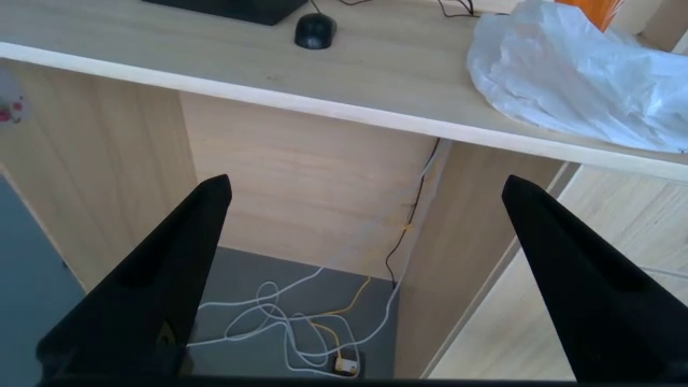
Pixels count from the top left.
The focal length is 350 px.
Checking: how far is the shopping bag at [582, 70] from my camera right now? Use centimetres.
Looks like 31.4 centimetres.
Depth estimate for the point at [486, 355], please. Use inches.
Looks like 26.0 inches.
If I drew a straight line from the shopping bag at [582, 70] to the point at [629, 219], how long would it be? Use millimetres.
They're about 208 millimetres apart.
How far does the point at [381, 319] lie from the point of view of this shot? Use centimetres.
118.0 centimetres.
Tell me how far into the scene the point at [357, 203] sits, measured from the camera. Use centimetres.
Its depth is about 107.6 centimetres.
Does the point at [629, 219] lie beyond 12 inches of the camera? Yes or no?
yes
